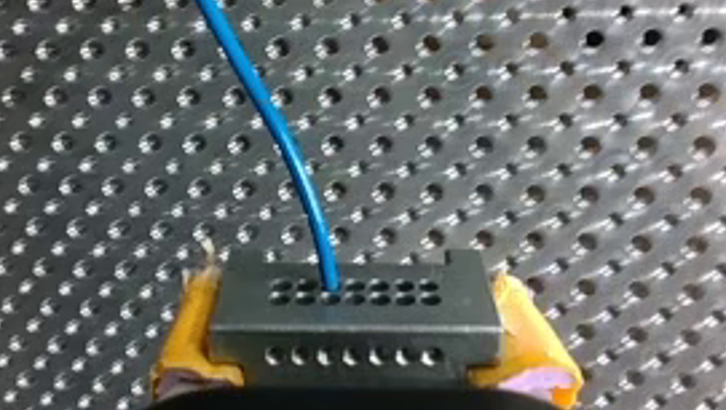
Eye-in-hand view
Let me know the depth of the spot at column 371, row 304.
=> 12.2 centimeters.
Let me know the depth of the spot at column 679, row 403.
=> 34.0 centimeters.
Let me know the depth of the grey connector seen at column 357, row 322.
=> 11.9 centimeters.
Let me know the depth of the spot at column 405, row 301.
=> 12.4 centimeters.
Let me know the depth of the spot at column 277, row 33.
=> 31.6 centimeters.
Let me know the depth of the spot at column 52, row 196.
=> 35.7 centimeters.
